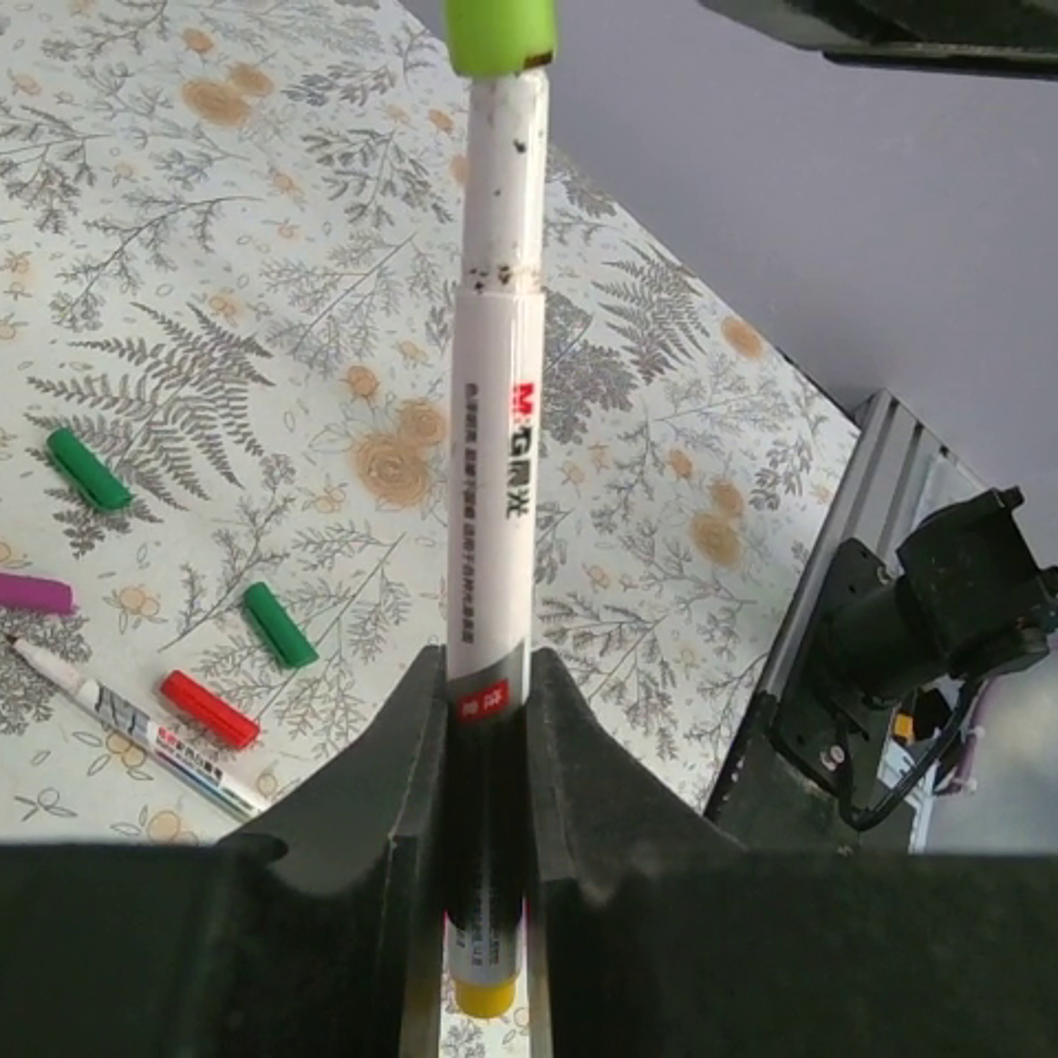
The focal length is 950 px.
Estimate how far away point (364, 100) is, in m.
0.648
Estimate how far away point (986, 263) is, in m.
0.719
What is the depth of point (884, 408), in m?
0.797
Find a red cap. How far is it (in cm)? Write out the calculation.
Position in the image: (186, 693)
Endpoints: (164, 681), (251, 740)
Apparent size = sqrt((251 - 164)^2 + (740 - 681)^2) = 105 px
True size ≈ 4.1 cm
Depth = focal length * true size / apparent size = 950 * 4.1 / 105 = 37.1 cm
